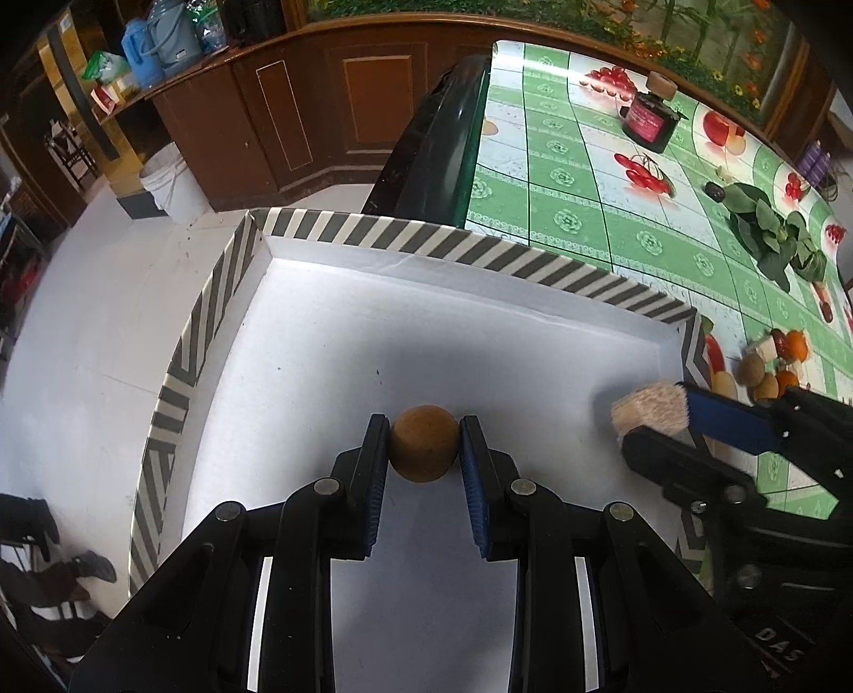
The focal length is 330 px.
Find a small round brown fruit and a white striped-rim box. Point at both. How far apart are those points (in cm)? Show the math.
Small round brown fruit: at (425, 451), depth ≈ 10.6 cm
White striped-rim box: at (453, 248), depth ≈ 13.3 cm
Offset in the image plane ≈ 7.7 cm
Depth offset = 13.3 - 10.6 = 2.7 cm
Distance = √(offset in the image plane² + depth offset²) = √(7.7² + 2.7²) = 8.2 cm
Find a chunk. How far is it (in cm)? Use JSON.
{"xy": [650, 413], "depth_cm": 10.1}
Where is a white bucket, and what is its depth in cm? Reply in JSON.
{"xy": [170, 190], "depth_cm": 103.5}
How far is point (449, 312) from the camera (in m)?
0.15
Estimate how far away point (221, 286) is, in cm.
11.6
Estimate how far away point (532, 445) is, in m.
0.13
